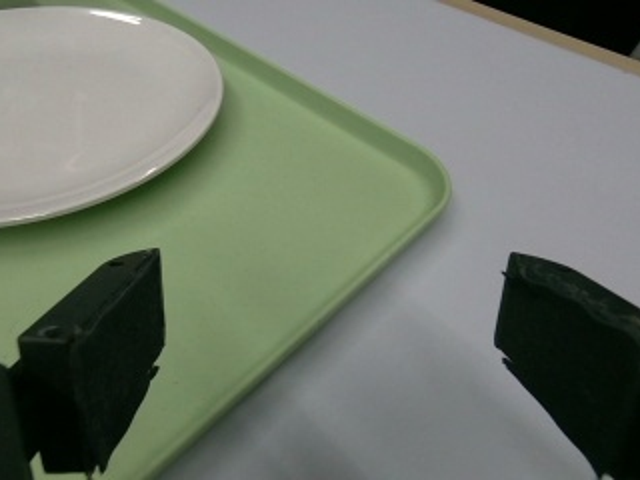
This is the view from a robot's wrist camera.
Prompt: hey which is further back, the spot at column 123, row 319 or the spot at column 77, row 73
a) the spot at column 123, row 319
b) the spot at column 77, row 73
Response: b

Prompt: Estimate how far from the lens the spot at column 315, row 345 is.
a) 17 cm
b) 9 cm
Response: a

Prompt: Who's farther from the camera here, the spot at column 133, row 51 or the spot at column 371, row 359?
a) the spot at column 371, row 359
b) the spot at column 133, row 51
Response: b

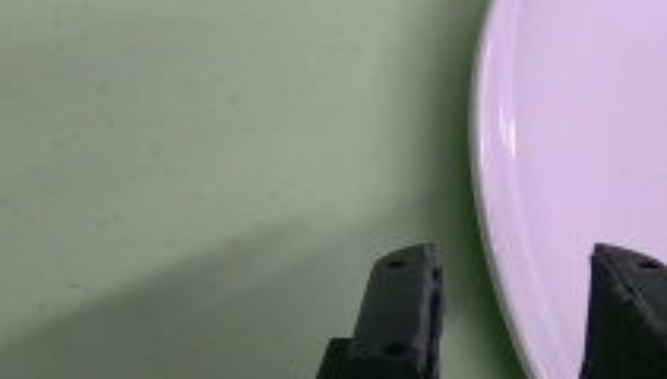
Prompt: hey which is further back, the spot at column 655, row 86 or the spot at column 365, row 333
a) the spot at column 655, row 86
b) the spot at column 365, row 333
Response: a

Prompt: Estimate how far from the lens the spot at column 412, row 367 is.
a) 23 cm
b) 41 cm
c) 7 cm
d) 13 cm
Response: c

